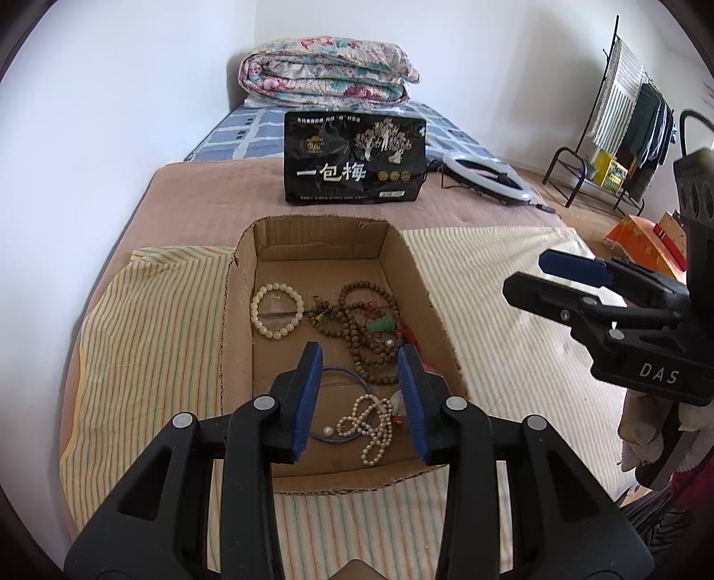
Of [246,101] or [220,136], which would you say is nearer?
[220,136]

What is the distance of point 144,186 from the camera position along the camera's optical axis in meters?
0.397

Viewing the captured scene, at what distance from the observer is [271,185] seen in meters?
0.455

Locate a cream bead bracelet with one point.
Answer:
(276, 311)

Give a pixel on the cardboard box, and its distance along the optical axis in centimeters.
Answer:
(231, 339), 19.9 centimeters

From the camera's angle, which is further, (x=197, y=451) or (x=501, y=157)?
(x=501, y=157)

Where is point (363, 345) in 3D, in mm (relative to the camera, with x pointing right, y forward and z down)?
(5, 265, 62)

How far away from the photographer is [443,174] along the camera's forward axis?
23.22 inches

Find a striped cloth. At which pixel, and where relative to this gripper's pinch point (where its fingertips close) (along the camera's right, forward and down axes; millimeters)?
(147, 339), offset (-227, 98, 28)

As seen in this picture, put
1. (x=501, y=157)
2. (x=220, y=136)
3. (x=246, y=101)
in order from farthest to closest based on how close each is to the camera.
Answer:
(x=501, y=157) > (x=246, y=101) > (x=220, y=136)

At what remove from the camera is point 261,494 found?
45mm

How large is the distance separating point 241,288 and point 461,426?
0.236 m

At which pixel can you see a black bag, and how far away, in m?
(355,159), 0.408 m

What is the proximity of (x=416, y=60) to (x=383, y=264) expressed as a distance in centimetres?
157.2

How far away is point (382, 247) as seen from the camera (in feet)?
1.100

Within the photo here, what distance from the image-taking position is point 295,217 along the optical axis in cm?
29.2

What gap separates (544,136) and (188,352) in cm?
249.9

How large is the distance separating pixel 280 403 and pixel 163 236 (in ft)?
1.263

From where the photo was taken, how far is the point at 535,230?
1.591 feet

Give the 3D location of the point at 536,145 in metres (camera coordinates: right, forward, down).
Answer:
(1.442, 1.677, -1.100)

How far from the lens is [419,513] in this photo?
6.54 inches

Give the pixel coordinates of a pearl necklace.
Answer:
[368,421]

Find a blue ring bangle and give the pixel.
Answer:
[341, 401]
